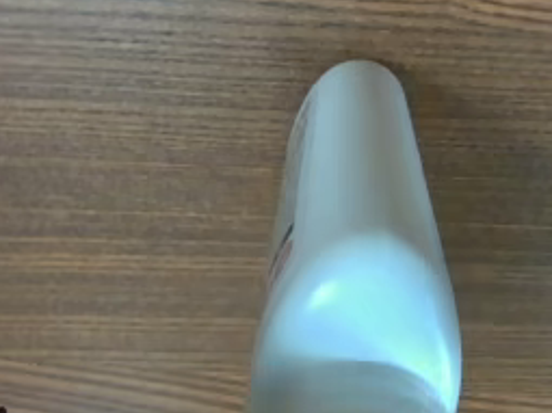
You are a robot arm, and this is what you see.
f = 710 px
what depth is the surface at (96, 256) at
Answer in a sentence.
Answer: That's 21.4 centimetres.
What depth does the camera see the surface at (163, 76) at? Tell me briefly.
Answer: Approximately 18.4 centimetres.
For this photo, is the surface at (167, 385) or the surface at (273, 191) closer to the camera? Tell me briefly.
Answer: the surface at (273, 191)
